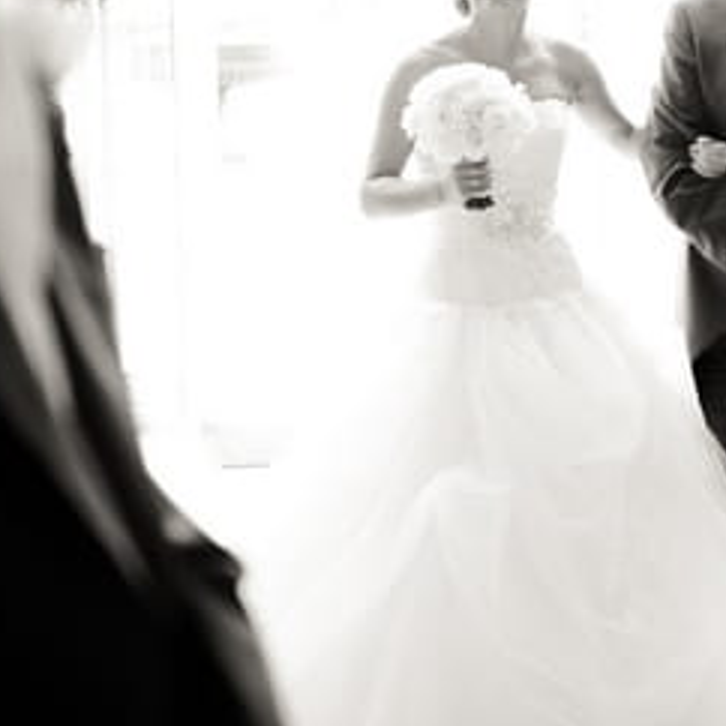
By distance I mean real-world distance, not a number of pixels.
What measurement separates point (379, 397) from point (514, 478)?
1.25 feet

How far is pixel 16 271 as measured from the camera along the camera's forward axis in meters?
1.40

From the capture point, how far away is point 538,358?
588 centimetres

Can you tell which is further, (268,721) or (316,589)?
(316,589)

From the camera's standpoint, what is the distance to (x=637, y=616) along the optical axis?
563 centimetres

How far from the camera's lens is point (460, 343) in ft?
19.4

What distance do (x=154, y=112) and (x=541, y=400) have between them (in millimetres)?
5772

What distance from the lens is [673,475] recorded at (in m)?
5.78

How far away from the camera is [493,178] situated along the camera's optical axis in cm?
602

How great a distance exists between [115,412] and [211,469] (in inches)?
336

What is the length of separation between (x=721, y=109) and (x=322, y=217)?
189 inches

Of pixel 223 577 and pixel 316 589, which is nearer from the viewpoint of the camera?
pixel 223 577

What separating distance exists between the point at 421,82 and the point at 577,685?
5.05 ft

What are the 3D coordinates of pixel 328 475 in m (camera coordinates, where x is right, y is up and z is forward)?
(-0.07, -0.25, 5.81)

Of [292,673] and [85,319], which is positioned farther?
[292,673]

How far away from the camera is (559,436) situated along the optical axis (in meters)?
5.75

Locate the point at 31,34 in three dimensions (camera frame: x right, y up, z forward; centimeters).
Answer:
(-20, 20, 156)

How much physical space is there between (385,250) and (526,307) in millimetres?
549

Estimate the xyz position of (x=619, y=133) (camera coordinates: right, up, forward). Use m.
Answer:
(0.64, 0.57, 6.49)

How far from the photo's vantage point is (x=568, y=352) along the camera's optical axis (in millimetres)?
5931

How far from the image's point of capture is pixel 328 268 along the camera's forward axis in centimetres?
1082
